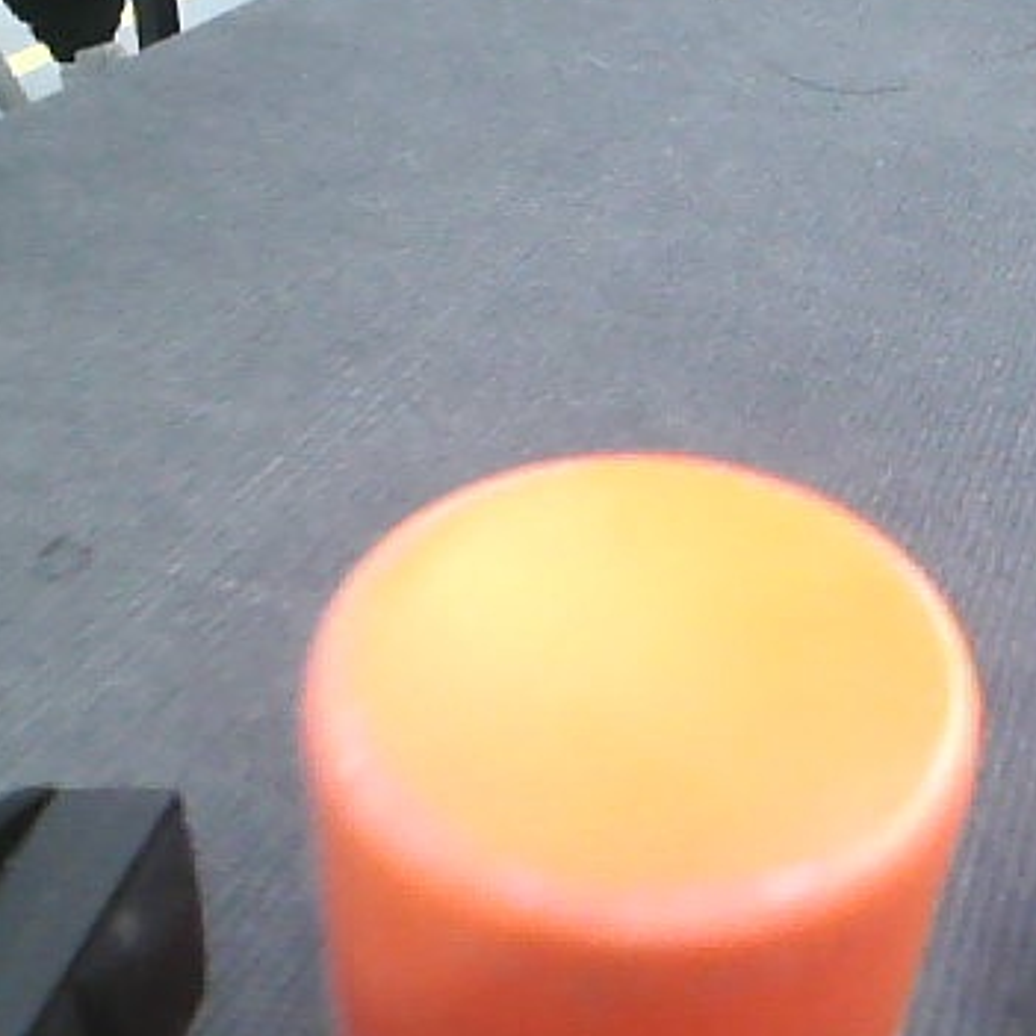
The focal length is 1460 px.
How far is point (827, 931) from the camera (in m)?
0.073
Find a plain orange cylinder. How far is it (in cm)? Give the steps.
Location: (644, 712)
Edges: (320, 842), (954, 842)
Size in pixels = 954 - 320 = 634 px
Actual size ≈ 3.5 cm
Depth = focal length × actual size / size in pixels = 1460 × 3.5 / 634 = 8.1 cm
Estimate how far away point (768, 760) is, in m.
0.078
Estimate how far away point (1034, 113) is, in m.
0.332
